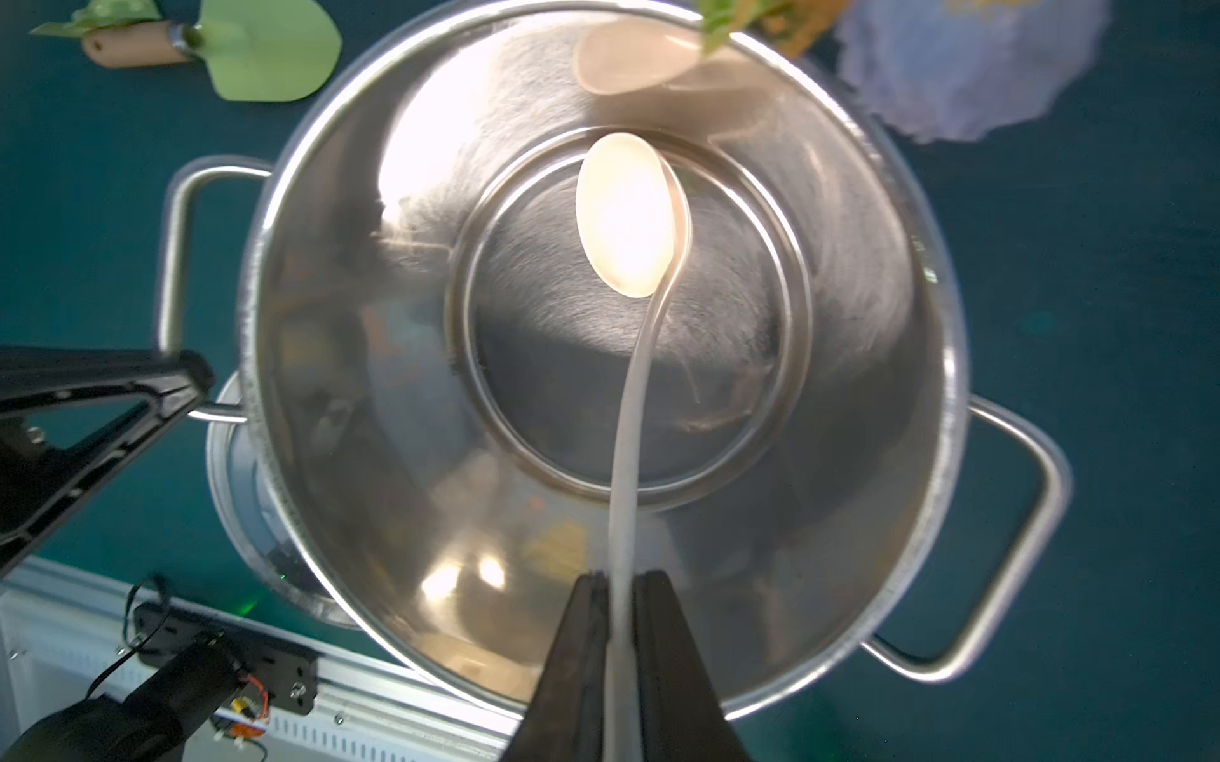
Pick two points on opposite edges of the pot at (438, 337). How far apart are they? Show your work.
Real size: about 26.1 cm
Opposite edges: (387, 37), (804, 685)
Size in pixels = sqrt((804 - 387)^2 + (685 - 37)^2) = 771 px
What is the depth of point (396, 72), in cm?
14.5
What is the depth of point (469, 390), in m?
0.324
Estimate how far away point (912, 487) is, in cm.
15.5
